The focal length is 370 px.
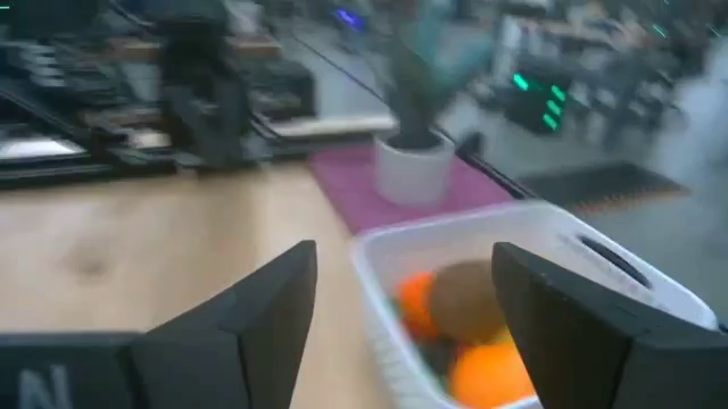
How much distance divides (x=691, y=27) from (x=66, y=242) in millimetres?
4025

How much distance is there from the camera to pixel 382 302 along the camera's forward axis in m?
0.218

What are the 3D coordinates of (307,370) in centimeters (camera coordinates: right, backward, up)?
(-4.1, -27.3, -12.5)

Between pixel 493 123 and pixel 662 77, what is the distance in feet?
4.447

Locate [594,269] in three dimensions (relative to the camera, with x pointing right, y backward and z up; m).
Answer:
(0.191, -0.302, -0.056)

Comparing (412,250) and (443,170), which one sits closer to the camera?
(412,250)

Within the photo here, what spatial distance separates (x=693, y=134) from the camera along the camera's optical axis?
3202 millimetres

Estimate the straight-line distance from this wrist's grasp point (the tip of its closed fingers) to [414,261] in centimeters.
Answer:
20.5

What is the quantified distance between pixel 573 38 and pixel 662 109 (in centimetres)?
96.0

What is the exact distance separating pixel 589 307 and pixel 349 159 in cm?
51.0

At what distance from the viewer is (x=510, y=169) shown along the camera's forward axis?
255.4 cm

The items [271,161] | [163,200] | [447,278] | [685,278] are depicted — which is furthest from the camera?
[685,278]

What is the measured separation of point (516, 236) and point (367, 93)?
3.435m

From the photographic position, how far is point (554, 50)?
3336 mm

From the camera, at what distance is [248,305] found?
0.218 feet

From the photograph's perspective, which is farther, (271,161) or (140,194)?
(271,161)

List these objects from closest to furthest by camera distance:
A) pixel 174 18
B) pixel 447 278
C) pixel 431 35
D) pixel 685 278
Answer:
pixel 447 278
pixel 174 18
pixel 431 35
pixel 685 278

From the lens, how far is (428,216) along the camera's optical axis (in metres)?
0.450

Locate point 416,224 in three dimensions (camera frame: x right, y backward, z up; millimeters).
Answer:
(43, -296, -18)

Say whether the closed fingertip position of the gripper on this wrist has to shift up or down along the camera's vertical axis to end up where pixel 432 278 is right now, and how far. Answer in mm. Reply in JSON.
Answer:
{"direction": "down", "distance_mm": 33}

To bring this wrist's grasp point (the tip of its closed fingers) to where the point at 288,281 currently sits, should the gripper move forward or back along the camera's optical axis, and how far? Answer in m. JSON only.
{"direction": "back", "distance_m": 0.029}

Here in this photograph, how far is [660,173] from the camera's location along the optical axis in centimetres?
265.3

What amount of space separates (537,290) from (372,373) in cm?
22.5

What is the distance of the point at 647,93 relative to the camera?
120.94 inches

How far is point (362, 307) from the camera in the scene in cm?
33.0

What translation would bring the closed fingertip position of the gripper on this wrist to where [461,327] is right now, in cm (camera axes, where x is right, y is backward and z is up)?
(5.2, -12.4, -6.1)

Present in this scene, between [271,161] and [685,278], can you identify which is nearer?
[271,161]
